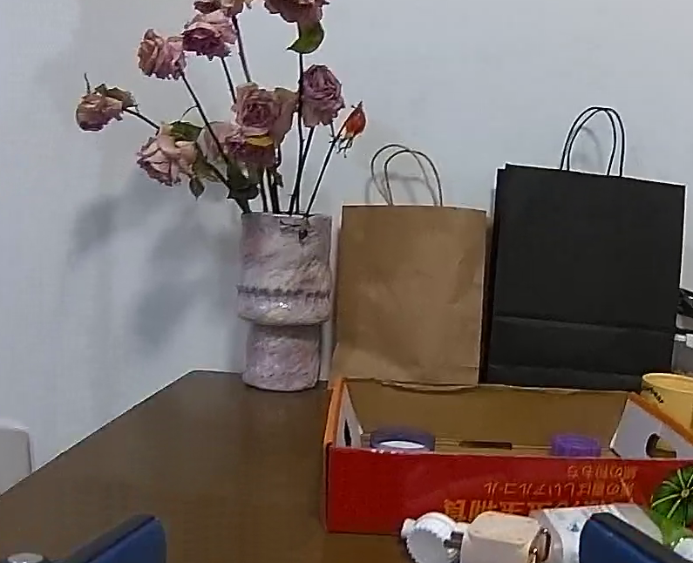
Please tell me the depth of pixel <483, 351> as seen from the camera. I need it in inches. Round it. ~33 inches
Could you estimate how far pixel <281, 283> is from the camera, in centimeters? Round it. ~84 centimeters
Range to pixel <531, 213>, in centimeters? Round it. ~81 centimeters
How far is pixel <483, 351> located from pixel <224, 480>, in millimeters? ~427 millimeters
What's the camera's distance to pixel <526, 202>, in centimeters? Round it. ~81 centimeters
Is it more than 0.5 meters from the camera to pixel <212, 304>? yes
